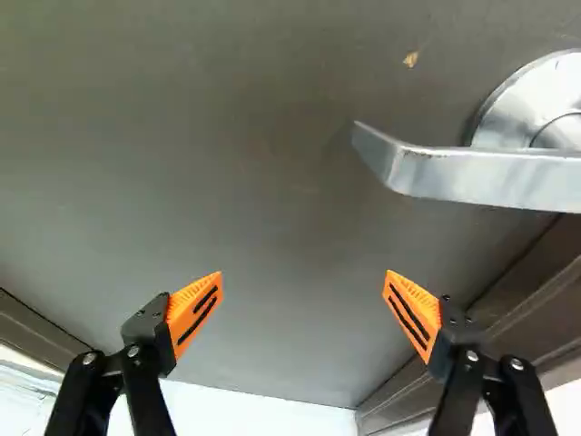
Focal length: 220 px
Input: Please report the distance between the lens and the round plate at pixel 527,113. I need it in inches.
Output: Roughly 4.7 in
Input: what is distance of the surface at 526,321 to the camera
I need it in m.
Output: Roughly 0.192 m
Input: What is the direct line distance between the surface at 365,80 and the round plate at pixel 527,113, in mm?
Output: Roughly 96 mm
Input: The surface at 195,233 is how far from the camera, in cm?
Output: Roughly 23.3 cm
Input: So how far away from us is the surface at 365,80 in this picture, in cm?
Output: Roughly 12.9 cm
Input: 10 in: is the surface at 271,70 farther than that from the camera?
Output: Nope
